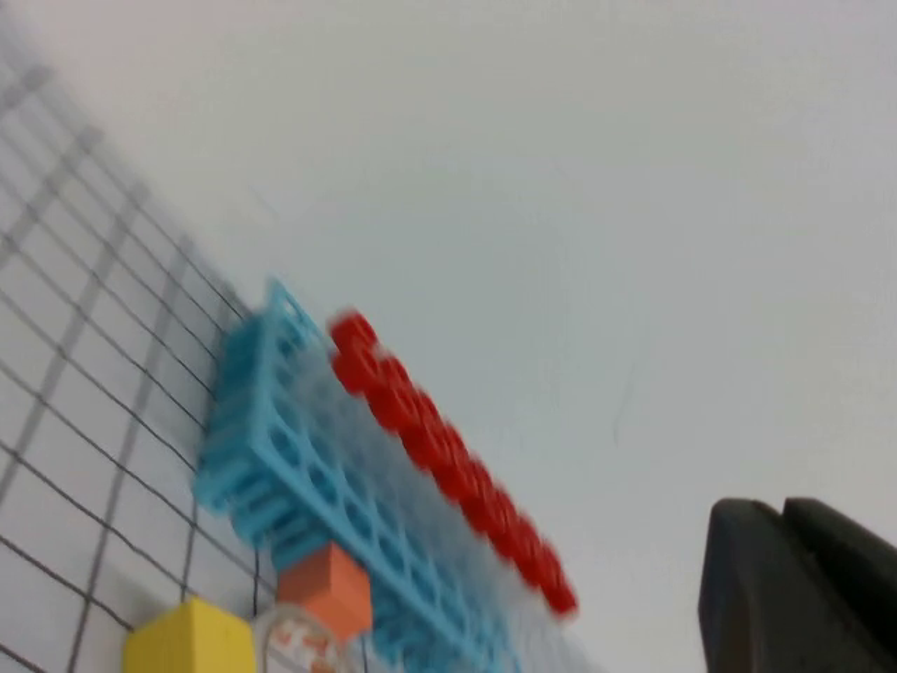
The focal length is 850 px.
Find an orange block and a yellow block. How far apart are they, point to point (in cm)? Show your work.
Orange block: pixel (328, 585), depth ≈ 42.4 cm
Yellow block: pixel (198, 638), depth ≈ 30.3 cm
Difference across the image ≈ 3.2 cm
Depth difference = 42.4 − 30.3 = 12.1 cm
Straight-line distance = √(difference across the image² + depth difference²) = √(3.2² + 12.1²) = 12.5 cm
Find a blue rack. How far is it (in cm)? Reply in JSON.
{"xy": [290, 494], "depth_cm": 43.2}
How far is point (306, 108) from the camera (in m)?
0.619
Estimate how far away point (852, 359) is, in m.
0.792
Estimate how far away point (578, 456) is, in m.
0.822
